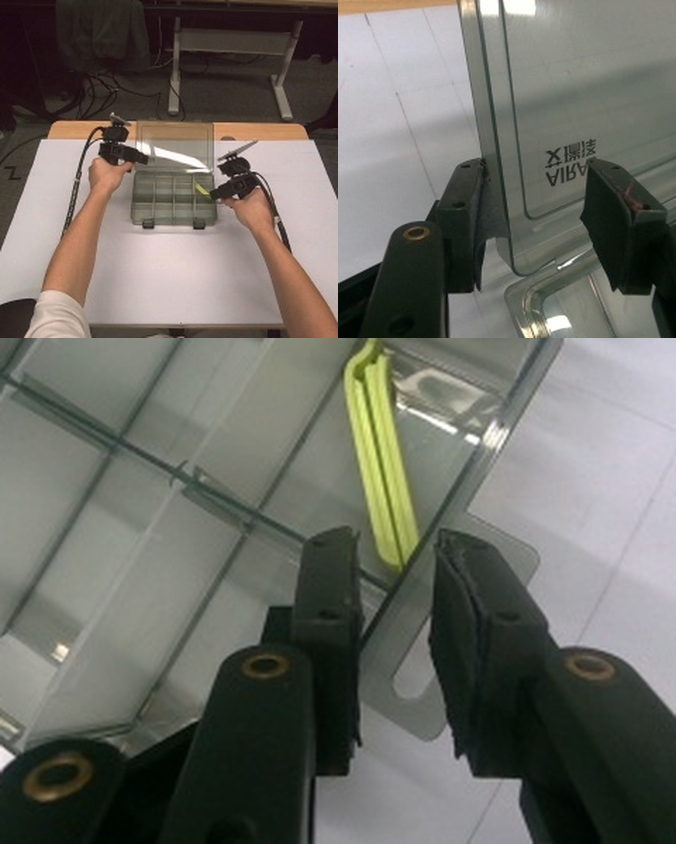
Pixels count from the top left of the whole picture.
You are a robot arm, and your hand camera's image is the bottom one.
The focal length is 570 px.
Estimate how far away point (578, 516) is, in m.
0.141
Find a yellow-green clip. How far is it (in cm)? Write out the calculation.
Position in the image: (382, 448)
Edge pixels: (355, 448), (397, 442)
Size in pixels = sqrt((397 - 355)**2 + (448 - 442)**2) = 42 px
Actual size ~ 1.0 cm
Distance = focal length * actual size / size in pixels = 570 * 1.0 / 42 = 13.6 cm
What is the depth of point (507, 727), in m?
0.078
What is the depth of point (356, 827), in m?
0.138
